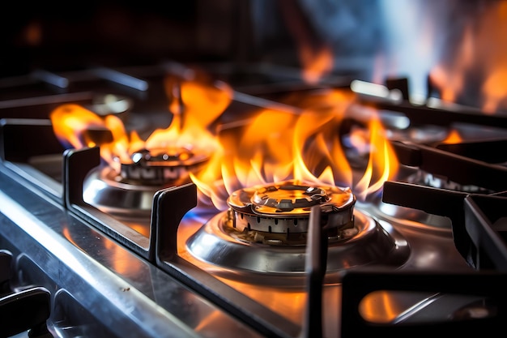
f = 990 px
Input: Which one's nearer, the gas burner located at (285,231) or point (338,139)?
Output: The gas burner located at (285,231) is nearer.
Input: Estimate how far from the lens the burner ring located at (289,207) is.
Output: Maybe 23.3 inches.
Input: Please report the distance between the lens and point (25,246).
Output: Point (25,246) sits about 24.9 inches away.
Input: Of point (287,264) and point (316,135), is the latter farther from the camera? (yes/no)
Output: Yes
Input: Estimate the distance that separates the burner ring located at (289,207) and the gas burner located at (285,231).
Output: Approximately 0.8 inches.
